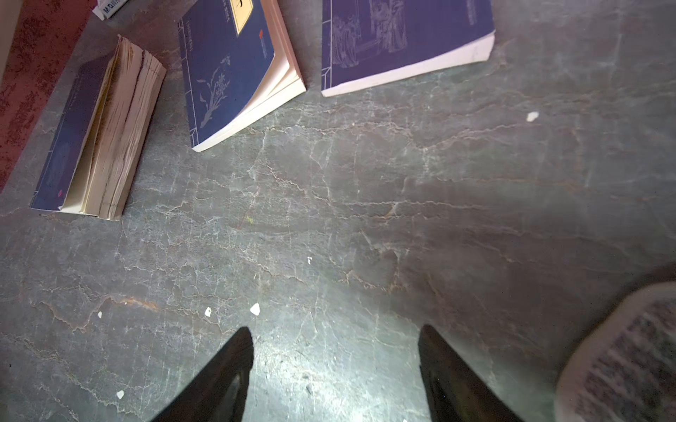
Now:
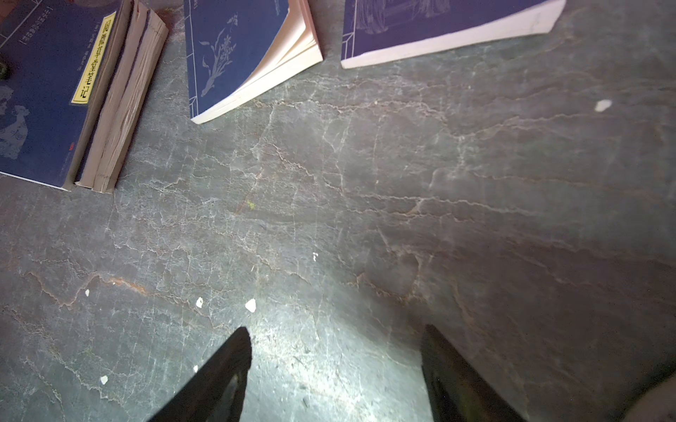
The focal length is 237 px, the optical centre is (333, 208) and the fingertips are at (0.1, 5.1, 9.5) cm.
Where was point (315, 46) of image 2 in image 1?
[299, 80]
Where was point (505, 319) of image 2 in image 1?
[470, 297]
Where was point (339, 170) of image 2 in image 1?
[325, 183]
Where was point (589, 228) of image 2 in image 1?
[529, 215]
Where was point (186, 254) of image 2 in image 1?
[193, 270]
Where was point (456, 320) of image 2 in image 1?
[430, 302]
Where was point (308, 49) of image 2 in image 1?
[293, 82]
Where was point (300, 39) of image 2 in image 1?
[286, 74]
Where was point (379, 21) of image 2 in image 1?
[351, 57]
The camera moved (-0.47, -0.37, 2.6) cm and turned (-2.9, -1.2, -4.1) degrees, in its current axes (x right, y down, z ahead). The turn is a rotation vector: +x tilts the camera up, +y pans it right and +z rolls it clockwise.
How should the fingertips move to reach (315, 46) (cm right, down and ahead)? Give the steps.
Same point in image 1: (299, 80)
Lens distortion: small
Without the rotation = (299, 80) rotated by (2.9, 1.2, 4.1) degrees = (313, 62)
Shift in y = 62 - 46 = 16 px
Pixels from centre = 62 - 208 = -146 px
Depth = (focal length * move down - pixels from centre * move ahead) / shift = (237 * (-0.37) - (-146) * 2.6) / 16 = (-87.69 - (-379.6)) / 16 = 291.91 / 16 = 18.2 cm
Right of the camera ~ -1.4 cm
Down from the camera ~ -11.6 cm
From the fingertips = (right, down, depth) - fingertips = (-1.4, -11.6, 18.2) - (0.1, 5.1, 9.5) = (-1.5, -16.7, 8.7) cm
Between the fingers? no
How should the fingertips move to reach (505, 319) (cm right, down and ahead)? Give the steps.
Same point in image 1: (470, 297)
Lens distortion: small
Without the rotation = (470, 297) rotated by (2.9, 1.2, 4.1) degrees = (468, 294)
Shift in x = 468 - 505 = -37 px
Pixels from centre = 468 - 333 = 135 px
Depth = (focal length * move right - pixels from centre * move ahead) / shift = (237 * (-0.47) - 135 * 2.6) / (-37) = (-111.39 - 351) / (-37) = -462.39 / (-37) = 12.5 cm
Right of the camera ~ 9.1 cm
Down from the camera ~ 5.5 cm
From the fingertips = (right, down, depth) - fingertips = (9.1, 5.5, 12.5) - (0.1, 5.1, 9.5) = (9.0, 0.4, 3.0) cm
Between the fingers? no
